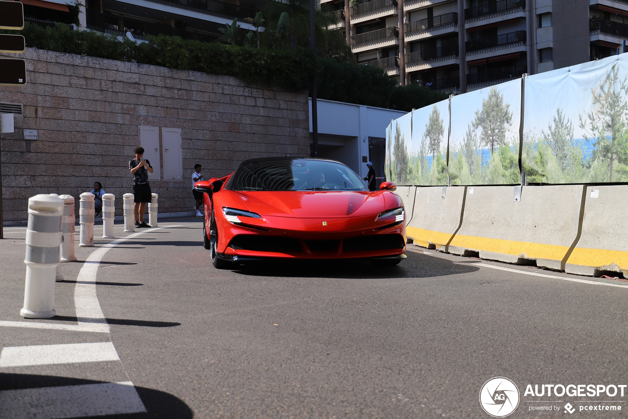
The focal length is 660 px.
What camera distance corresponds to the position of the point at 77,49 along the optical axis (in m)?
23.1

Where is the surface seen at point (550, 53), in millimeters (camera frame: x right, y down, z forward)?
(18982, -12503, 53250)

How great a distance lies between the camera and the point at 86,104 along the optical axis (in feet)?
75.7

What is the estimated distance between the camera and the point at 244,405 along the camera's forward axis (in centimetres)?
283

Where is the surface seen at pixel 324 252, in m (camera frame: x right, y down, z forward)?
(0.11, 0.45, 6.88)

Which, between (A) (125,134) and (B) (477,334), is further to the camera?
(A) (125,134)

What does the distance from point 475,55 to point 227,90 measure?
113ft

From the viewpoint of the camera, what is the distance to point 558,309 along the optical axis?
4934 millimetres

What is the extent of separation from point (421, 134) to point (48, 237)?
9621 millimetres

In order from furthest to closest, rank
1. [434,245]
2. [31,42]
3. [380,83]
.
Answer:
1. [380,83]
2. [31,42]
3. [434,245]

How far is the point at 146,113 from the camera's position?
24953mm

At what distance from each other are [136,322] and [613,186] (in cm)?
504

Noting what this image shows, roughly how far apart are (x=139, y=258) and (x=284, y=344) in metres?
5.36

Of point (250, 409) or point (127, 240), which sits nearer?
point (250, 409)

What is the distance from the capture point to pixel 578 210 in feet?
23.6

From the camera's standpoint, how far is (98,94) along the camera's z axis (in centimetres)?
2345

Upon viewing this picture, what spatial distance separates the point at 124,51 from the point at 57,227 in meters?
21.3

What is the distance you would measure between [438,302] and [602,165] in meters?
3.41

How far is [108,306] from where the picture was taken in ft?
16.8

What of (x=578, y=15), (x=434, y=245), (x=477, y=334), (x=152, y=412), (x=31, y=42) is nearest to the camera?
(x=152, y=412)

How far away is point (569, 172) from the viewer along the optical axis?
8102mm

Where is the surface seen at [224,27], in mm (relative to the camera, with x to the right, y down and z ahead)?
(-5794, -11813, 43125)

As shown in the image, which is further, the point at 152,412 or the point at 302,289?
the point at 302,289
